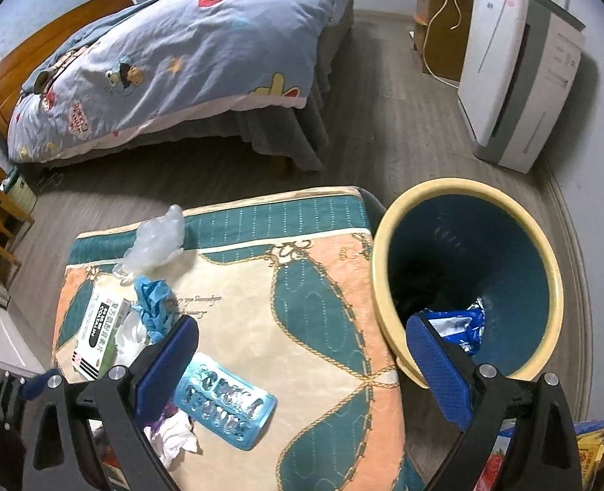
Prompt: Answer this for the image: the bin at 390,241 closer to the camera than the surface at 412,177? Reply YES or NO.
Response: YES

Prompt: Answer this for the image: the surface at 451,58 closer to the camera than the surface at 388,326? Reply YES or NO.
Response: NO

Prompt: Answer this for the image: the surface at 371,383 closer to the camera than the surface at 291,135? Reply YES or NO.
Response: YES

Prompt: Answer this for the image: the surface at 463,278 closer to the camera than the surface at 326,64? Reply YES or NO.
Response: YES

